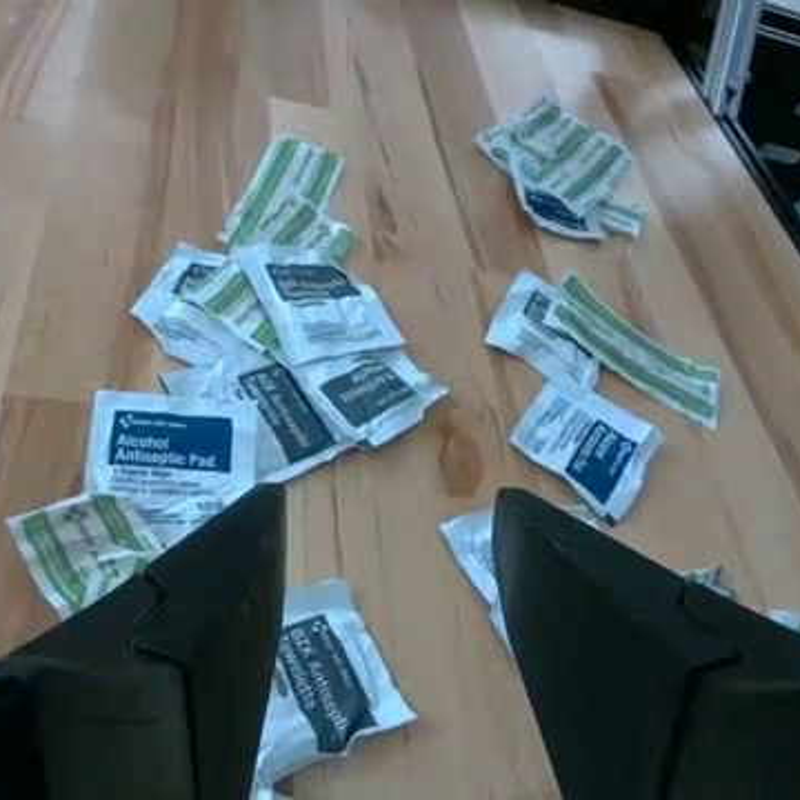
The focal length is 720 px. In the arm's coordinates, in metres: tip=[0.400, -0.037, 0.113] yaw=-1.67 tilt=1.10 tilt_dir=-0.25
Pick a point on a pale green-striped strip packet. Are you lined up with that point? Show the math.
Pale green-striped strip packet: at (85, 541)
Where the gripper would land, going straight down: (262, 743)
Error right in the picture ≈ -0.054 m
Error up in the picture ≈ 0.043 m
Picture right, in the arm's axes = (cos(yaw), sin(yaw)) = (cos(-1.67), sin(-1.67)) = (-0.099, -0.995)
Picture up, in the arm's axes = (-sin(yaw), cos(yaw)) = (0.995, -0.099)
Move = error right * picture right + error up * picture up = -0.054 * (-0.099, -0.995) + 0.043 * (0.995, -0.099) = (0.048, 0.049) m
Target = tip + move = (0.400, -0.037) + (0.048, 0.049) = (0.448, 0.012) m
Length of the move = sqrt(0.048^2 + 0.049^2) = 0.069 m
Lined up (within 0.02 m)? 0.069 >= 0.02, so no
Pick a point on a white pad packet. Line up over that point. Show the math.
White pad packet: at (174, 443)
Where the gripper would land, going straight down: (262, 743)
Error right in the picture ≈ -0.035 m
Error up in the picture ≈ 0.084 m
Picture right, in the arm's axes = (cos(yaw), sin(yaw)) = (cos(-1.67), sin(-1.67)) = (-0.099, -0.995)
Picture up, in the arm's axes = (-sin(yaw), cos(yaw)) = (0.995, -0.099)
Move = error right * picture right + error up * picture up = -0.035 * (-0.099, -0.995) + 0.084 * (0.995, -0.099) = (0.087, 0.027) m
Target = tip + move = (0.400, -0.037) + (0.087, 0.027) = (0.487, -0.010) m
Length of the move = sqrt(0.087^2 + 0.027^2) = 0.091 m
Lined up already (within 0.02 m)? 0.091 >= 0.02, so no
